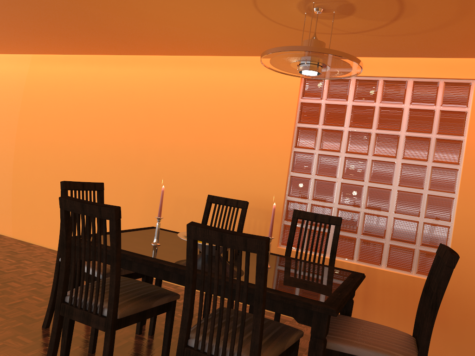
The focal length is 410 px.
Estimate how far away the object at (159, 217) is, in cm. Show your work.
Endpoints: (162, 187), (156, 248)
Actual span: about 29.7 cm
Span in the image = sqrt((162 - 156)^2 + (248 - 187)^2) = 61 px
Distance = focal length * actual span / span in the image = 410 * 29.7 / 61 = 199.6 cm
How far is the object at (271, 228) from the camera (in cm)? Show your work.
Endpoints: (274, 197), (268, 268)
Actual span: about 31.9 cm
Span in the image = sqrt((274 - 268)^2 + (268 - 197)^2) = 71 px
Distance = focal length * actual span / span in the image = 410 * 31.9 / 71 = 184.2 cm
